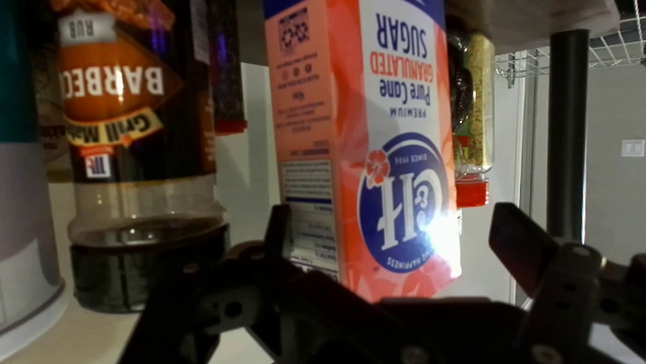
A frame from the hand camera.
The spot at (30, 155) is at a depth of 0.12 metres.
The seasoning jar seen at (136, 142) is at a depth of 0.12 metres.
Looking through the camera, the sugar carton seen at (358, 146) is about 0.14 metres away.
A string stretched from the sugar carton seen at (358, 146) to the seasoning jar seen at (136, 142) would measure 0.08 metres.
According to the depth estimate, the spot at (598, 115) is 2.52 metres from the camera.
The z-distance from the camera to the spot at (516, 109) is 1.47 metres.
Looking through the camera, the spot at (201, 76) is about 0.13 metres away.
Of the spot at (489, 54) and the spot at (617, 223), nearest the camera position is the spot at (489, 54).
